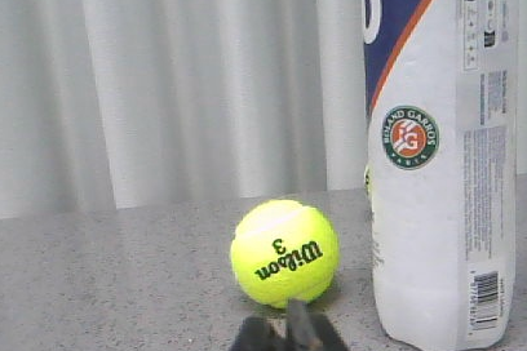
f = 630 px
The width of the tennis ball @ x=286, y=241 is 6.4 cm.
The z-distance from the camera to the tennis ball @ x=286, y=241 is 36.9 cm.
